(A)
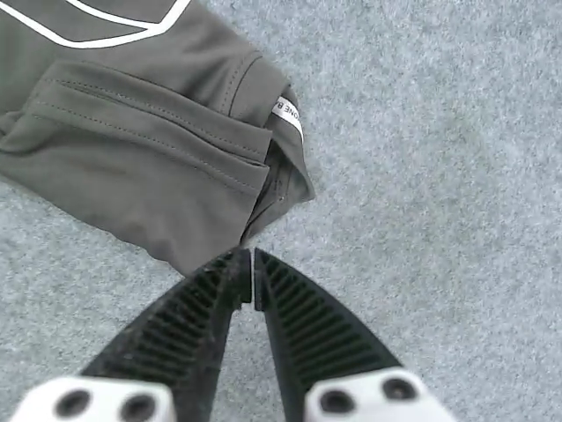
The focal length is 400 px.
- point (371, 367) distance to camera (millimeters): 84
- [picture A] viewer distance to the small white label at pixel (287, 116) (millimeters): 225
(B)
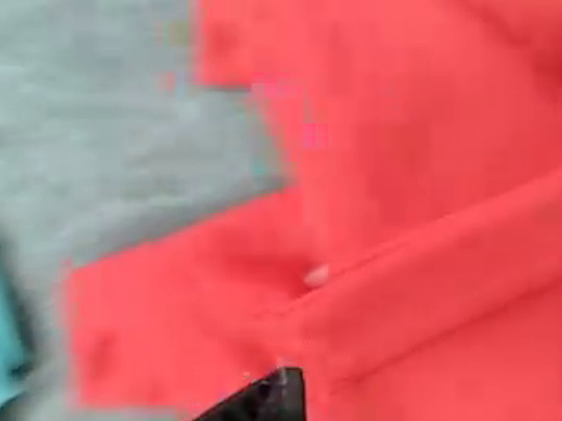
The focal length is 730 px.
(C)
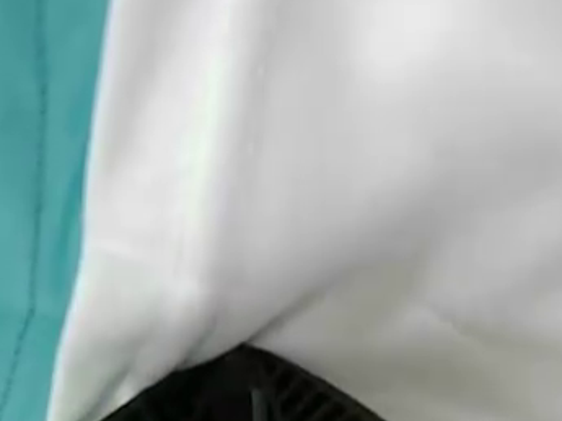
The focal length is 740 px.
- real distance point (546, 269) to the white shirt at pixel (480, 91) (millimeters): 29
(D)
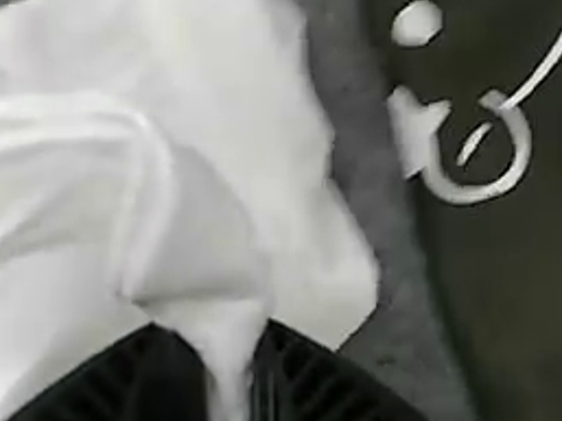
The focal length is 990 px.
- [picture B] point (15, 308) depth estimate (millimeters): 173
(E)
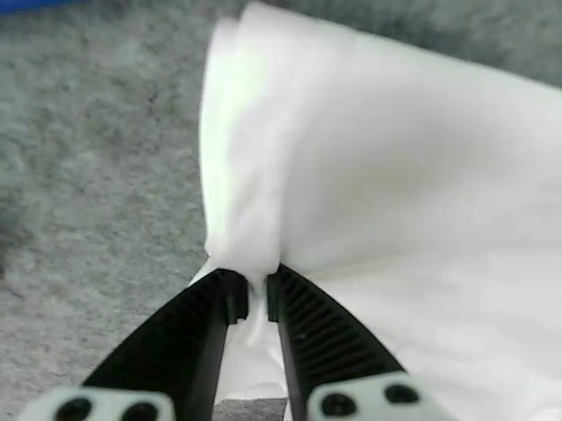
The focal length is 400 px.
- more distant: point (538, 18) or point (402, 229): point (402, 229)
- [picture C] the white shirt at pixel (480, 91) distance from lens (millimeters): 102
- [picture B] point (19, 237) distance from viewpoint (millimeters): 171
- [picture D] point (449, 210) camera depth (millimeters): 252
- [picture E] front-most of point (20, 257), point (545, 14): point (545, 14)
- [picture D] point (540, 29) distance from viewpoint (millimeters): 258
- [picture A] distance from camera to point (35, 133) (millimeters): 202
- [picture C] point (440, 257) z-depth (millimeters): 113
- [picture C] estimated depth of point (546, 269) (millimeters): 111
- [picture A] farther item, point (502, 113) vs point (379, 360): point (502, 113)
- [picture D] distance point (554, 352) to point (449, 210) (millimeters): 45
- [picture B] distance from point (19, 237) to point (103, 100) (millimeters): 37
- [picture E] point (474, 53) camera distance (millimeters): 74
